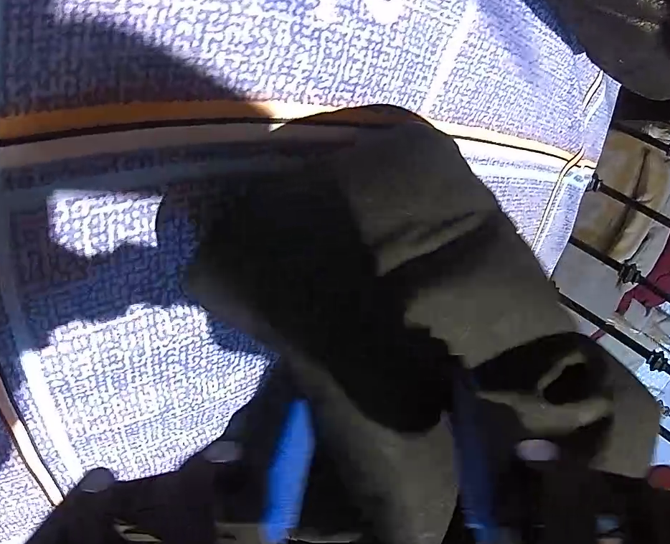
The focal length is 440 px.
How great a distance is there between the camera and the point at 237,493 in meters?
0.074

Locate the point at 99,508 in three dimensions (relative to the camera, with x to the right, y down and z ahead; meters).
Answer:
(-0.043, 0.042, 0.062)

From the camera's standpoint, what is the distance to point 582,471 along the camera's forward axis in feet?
0.215

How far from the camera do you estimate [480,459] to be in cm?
7.9

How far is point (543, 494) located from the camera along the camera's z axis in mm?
61

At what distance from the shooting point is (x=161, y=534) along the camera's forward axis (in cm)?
5.8

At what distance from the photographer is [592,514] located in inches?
2.15

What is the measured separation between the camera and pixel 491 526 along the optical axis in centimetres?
6.7

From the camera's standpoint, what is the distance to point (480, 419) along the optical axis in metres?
0.089

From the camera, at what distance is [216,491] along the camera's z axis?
70 millimetres

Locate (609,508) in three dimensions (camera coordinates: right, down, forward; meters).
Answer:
(0.046, 0.042, 0.057)
